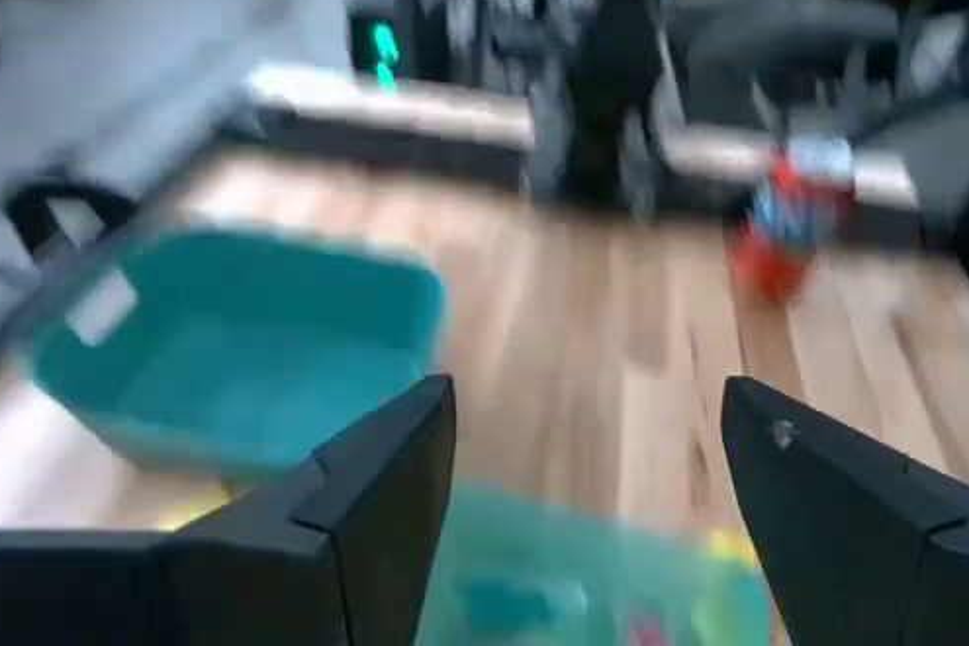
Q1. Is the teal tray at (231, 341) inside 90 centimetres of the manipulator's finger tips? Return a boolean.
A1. true

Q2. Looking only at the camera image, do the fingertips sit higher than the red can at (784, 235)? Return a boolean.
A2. false

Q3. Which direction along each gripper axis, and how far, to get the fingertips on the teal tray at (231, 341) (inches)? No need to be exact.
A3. 9 inches left, 5 inches down, 12 inches forward

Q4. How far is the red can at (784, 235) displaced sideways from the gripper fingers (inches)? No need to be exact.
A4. 7 inches right

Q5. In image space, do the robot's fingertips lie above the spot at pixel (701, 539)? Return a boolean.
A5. true

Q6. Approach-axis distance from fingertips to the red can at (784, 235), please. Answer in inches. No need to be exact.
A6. 15 inches

